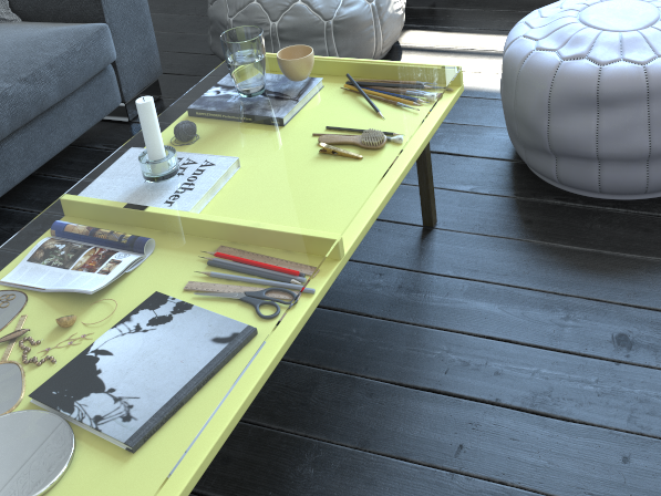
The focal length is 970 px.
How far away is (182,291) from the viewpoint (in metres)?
11.5

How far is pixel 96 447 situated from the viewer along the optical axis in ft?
36.1

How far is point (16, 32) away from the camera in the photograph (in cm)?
280

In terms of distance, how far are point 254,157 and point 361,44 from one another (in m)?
8.78

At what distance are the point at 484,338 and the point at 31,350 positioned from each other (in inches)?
400

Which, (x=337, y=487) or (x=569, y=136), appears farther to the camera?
(x=569, y=136)

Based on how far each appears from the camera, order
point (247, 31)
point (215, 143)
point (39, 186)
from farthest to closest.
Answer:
point (215, 143) > point (39, 186) > point (247, 31)

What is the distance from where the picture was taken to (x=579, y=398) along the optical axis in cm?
188

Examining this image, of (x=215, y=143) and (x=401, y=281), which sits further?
(x=215, y=143)

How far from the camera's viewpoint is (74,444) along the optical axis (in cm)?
1104

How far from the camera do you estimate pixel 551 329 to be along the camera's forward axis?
204cm

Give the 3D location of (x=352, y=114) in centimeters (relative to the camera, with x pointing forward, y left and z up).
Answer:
(1148, -26, 157)

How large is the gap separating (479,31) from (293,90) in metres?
8.59

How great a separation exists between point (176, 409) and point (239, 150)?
9.98 feet

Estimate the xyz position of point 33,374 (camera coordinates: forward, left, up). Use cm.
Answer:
(1137, 330, -138)

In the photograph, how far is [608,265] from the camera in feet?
7.17

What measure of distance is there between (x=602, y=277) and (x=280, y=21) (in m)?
1.34

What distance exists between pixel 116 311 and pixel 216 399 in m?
1.61

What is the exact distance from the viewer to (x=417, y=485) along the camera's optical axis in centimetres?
176

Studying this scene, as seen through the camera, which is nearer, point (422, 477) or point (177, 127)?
point (422, 477)

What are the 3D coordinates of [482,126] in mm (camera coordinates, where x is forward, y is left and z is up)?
(2773, -435, 344)

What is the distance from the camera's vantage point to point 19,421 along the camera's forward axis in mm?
11163

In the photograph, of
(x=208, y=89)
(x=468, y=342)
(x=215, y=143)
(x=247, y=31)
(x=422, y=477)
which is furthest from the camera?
(x=208, y=89)
